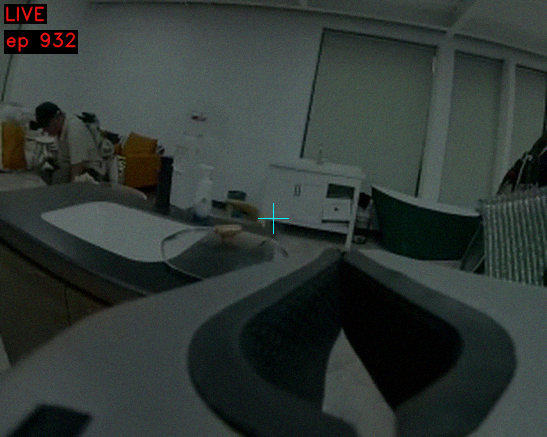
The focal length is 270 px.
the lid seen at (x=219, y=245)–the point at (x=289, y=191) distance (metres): 2.21
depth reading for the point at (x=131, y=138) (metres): 3.49
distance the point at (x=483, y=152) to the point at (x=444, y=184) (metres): 0.74
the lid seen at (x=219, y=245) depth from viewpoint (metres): 0.76
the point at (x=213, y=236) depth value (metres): 0.81
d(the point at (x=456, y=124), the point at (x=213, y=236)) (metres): 3.49
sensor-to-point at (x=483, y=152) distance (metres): 2.86
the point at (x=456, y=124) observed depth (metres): 2.86
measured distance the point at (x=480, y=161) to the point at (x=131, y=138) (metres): 4.73
